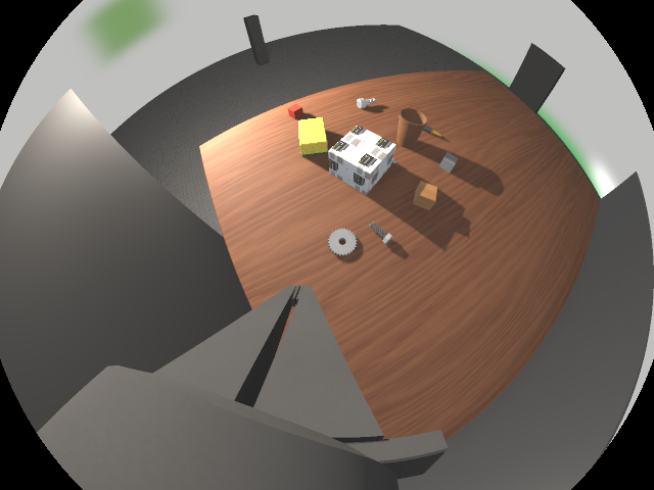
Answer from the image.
Input: What's the range from the camera to the box near (x=361, y=158) in cm? Roughly is fine. Write numbers in words.
Output: Thirty-seven centimetres.
Input: Give me the range from the camera to the cup near (x=408, y=129). Use cm. Roughly is fine. Write numbers in words.
Output: Forty centimetres.
Input: Can you tell me whether the bolt near (x=381, y=233) or the spot at pixel (x=428, y=156) is closer to the camera?
Output: The bolt near (x=381, y=233).
Input: From this vantage point, how far off is the gear near (x=339, y=247) in cm? Roughly is fine. Write numbers in words.
Output: Thirty-eight centimetres.
